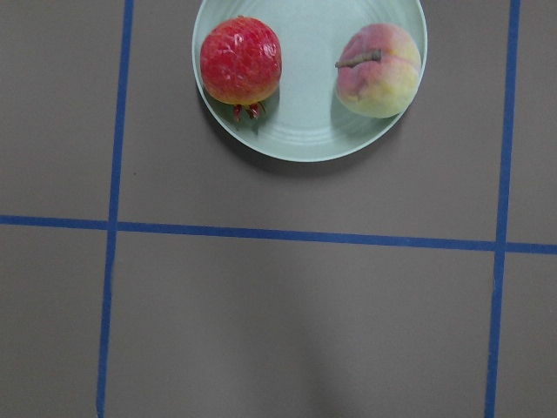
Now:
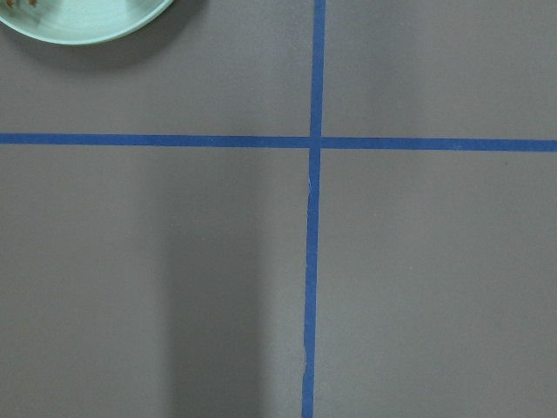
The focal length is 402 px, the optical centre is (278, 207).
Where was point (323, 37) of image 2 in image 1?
[509, 154]
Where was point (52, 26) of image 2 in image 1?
[268, 138]
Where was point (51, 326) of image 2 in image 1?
[254, 401]
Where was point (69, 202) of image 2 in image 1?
[274, 291]
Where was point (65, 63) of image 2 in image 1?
[274, 167]
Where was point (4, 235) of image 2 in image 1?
[213, 318]
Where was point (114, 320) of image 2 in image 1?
[312, 397]
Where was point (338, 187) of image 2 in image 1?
[519, 285]
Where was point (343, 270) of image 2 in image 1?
[521, 358]
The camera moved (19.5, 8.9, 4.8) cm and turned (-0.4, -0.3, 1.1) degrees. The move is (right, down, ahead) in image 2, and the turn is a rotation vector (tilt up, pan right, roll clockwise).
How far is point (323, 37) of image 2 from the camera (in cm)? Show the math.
In image 1: (509, 154)
Lens distortion: small
Without the rotation = (509, 154) rotated by (0.4, 0.3, -1.1) degrees = (511, 147)
Parallax in x = 511 − 323 = 188 px
Pixels from centre = 511 − 278 = 233 px
Depth = (focal length × move right − pixels from centre × move ahead) / parallax = (402 × 19.5 − 233 × 4.8) / 188 = (7839 − 1118.4) / 188 = 6720.6 / 188 = 35.7 cm
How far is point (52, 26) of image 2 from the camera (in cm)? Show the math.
In image 1: (268, 138)
Lens distortion: small
Without the rotation = (268, 138) rotated by (0.4, 0.3, -1.1) degrees = (269, 135)
Parallax in x = 269 − 52 = 217 px
Pixels from centre = 269 − 278 = -9 px
Depth = (focal length × move right − pixels from centre × move ahead) / parallax = (402 × 19.5 − (-9) × 4.8) / 217 = (7839 − (-43.2)) / 217 = 7882.2 / 217 = 36.3 cm
